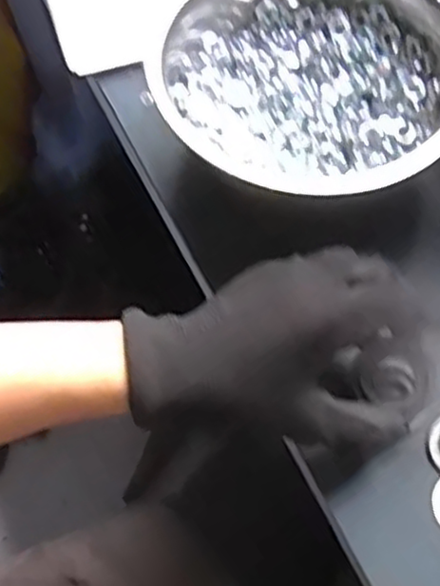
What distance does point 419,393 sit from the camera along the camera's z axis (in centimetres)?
34.9

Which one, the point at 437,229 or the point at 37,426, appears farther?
the point at 437,229

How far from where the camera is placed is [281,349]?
0.32 meters

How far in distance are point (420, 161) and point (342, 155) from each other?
5.6 centimetres

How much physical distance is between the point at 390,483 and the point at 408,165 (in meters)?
0.17

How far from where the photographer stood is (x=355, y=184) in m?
0.37

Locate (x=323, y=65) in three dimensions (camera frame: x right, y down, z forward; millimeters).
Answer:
(67, -143, 456)

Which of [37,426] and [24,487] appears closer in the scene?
[37,426]

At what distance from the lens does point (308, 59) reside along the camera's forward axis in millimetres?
461

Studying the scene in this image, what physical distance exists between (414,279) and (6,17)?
740 mm

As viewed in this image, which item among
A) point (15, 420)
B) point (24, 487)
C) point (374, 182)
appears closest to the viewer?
point (15, 420)

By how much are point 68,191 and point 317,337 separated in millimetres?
778

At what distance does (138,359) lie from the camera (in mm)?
329

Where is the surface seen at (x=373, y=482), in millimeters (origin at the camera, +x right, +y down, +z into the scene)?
(83, 102, 361)

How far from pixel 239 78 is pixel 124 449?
24.19 inches

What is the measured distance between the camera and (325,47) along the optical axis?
18.31 inches

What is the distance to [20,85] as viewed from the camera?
1001 millimetres

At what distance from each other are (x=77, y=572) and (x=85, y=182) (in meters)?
0.68

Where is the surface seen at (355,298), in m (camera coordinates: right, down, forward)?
(0.064, 0.003, 0.323)

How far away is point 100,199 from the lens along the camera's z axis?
1030mm

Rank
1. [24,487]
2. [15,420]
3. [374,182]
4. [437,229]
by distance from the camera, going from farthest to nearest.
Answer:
[24,487] → [437,229] → [374,182] → [15,420]

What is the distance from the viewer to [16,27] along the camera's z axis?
37.25 inches
